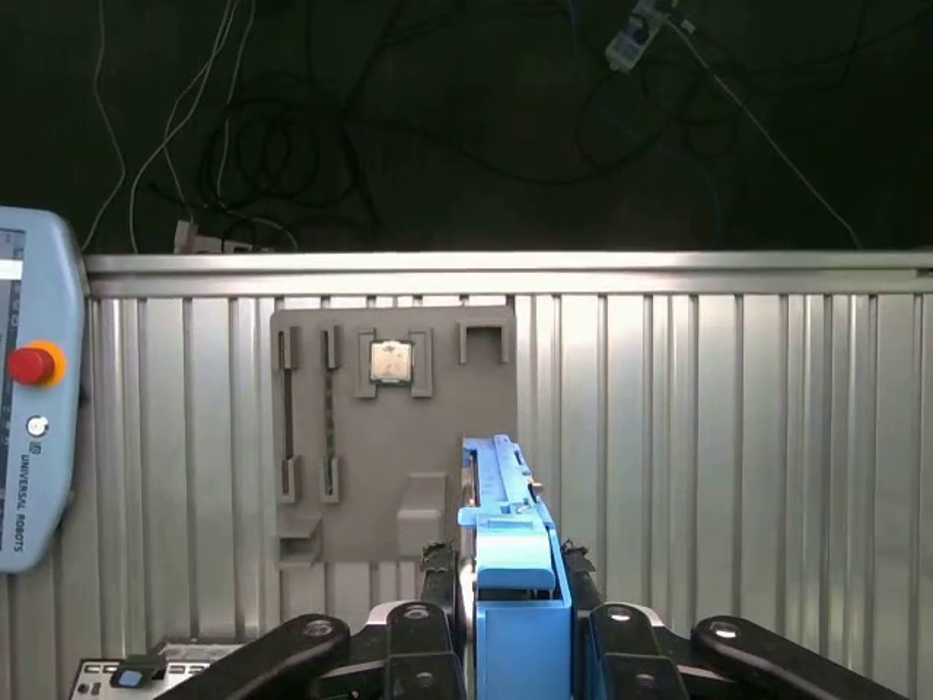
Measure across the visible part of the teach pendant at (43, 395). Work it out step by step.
Real size ≈ 28.0 cm
Edge pixels: (43, 210), (43, 556)
Apparent size = 556 - 210 = 346 px
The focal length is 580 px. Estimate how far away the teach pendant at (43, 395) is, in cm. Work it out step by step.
Distance = focal length * real size / apparent size = 580 * 28.0 / 346 = 46.9 cm
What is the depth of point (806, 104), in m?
1.311
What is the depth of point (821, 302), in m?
0.497
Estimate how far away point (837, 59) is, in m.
1.307
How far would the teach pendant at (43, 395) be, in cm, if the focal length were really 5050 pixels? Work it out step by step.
Distance = focal length * real size / apparent size = 5050 * 28.0 / 346 = 408.7 cm
